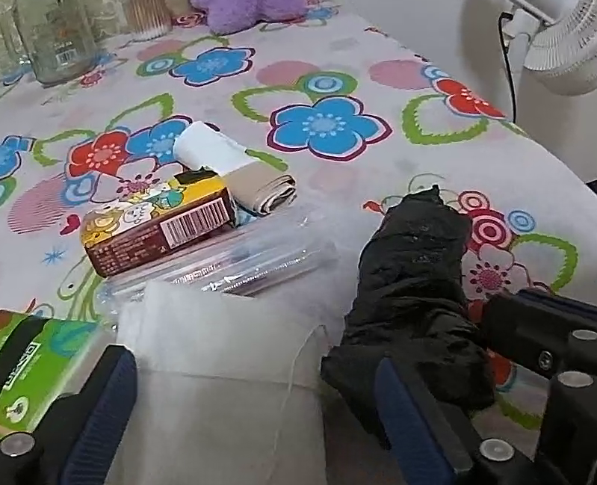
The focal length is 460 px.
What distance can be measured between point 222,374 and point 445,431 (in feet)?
0.23

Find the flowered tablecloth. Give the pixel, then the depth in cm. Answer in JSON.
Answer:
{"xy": [323, 125], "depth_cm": 30.1}

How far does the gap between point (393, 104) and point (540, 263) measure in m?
0.17

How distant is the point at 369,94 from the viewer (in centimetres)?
32.9

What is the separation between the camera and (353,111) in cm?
31.3

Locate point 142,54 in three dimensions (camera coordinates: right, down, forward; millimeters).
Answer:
(-174, -215, 471)

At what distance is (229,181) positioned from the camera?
0.25m

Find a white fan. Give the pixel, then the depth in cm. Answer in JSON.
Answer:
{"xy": [577, 6], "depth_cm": 50.5}

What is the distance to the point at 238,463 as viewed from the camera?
0.368 ft

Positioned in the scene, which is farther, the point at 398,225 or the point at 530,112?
the point at 530,112

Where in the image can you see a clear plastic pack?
(226, 267)

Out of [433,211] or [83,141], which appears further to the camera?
[83,141]

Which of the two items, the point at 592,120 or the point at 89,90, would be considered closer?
the point at 89,90

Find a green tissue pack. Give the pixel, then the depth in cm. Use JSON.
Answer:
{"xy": [17, 372], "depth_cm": 14.4}

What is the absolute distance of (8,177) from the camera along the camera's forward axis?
0.32 meters

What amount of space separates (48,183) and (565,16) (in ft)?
2.25

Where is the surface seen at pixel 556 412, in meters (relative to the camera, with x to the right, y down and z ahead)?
(0.048, 0.031, 0.071)

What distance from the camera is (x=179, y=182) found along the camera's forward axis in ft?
0.76

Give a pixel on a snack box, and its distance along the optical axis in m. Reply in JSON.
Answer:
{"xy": [159, 230], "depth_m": 0.199}

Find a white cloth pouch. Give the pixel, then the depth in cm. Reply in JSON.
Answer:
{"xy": [219, 424], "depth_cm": 11.8}

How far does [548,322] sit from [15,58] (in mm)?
692

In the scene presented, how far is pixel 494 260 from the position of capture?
0.665 feet

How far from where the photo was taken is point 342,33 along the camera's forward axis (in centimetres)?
43.5
